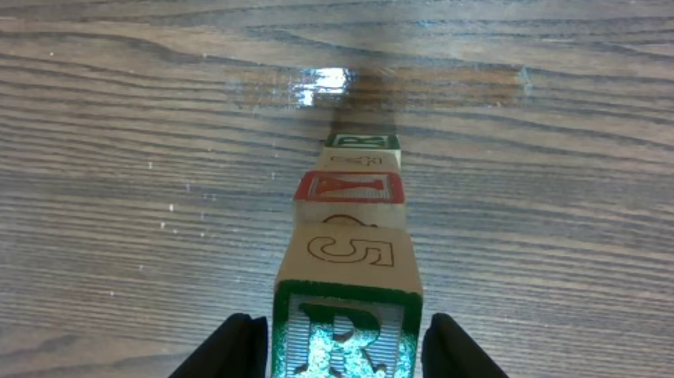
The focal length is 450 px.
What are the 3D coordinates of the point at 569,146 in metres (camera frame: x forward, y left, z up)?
(0.197, -0.101, 0.019)

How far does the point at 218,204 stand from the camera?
0.709 feet

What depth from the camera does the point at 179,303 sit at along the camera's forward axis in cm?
23.4

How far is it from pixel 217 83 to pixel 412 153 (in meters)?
0.092

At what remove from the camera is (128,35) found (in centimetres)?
19.5

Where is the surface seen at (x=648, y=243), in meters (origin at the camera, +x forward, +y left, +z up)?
(0.208, -0.143, -0.025)

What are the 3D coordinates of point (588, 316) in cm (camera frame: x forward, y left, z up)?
(22.1, -12.3, -6.2)

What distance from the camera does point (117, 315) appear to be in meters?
0.239

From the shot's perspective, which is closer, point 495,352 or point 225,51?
point 225,51

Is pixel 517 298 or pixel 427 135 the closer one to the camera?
pixel 427 135

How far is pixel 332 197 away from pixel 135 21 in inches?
5.39

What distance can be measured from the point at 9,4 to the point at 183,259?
0.457ft

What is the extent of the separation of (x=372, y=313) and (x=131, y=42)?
0.557 ft

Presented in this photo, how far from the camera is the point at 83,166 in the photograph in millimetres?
214

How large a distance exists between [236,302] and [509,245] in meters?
0.138

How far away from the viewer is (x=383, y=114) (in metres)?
0.198

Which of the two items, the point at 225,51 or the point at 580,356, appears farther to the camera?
the point at 580,356

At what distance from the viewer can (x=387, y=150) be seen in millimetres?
173

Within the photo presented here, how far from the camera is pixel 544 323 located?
0.224m

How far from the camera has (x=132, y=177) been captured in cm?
21.5

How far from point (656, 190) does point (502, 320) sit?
0.091m
